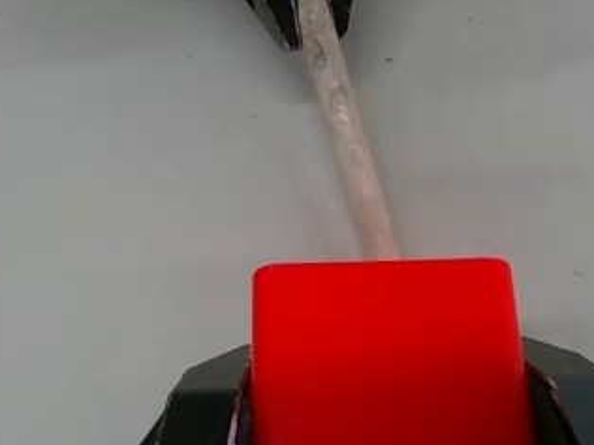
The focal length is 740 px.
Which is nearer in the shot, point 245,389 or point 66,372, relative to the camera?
point 245,389

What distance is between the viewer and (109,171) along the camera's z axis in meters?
0.116

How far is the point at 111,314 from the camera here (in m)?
0.105

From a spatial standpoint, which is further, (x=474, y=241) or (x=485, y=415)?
(x=474, y=241)

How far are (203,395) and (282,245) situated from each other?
0.037 m

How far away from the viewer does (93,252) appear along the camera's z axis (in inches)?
4.33

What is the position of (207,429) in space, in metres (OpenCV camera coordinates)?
(-0.009, 0.020, 0.070)

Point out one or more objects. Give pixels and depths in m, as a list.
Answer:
- small red plastic cube (390, 395): 0.075 m

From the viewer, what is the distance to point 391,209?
0.365ft

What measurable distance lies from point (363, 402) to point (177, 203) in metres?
0.051

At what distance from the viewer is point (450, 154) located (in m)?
0.115

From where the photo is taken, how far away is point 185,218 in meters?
0.112

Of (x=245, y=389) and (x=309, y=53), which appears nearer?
(x=245, y=389)

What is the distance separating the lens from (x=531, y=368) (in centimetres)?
7.8

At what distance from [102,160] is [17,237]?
0.018m

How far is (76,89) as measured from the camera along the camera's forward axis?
0.124 metres

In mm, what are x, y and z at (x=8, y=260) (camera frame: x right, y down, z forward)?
(-43, 6, 110)

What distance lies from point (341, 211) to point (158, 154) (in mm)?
30
